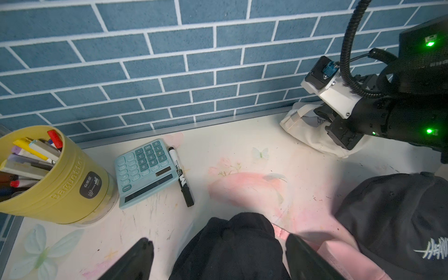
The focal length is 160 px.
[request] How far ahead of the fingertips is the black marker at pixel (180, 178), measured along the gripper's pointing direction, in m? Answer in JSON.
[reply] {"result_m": 0.221}
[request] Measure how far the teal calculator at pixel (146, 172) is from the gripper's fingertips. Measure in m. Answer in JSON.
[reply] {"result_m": 0.293}
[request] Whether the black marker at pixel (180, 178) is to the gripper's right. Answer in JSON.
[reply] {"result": false}
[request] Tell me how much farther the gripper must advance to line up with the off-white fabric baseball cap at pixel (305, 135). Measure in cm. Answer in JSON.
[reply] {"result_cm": 28.7}
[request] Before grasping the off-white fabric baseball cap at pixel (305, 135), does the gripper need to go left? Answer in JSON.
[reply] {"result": false}
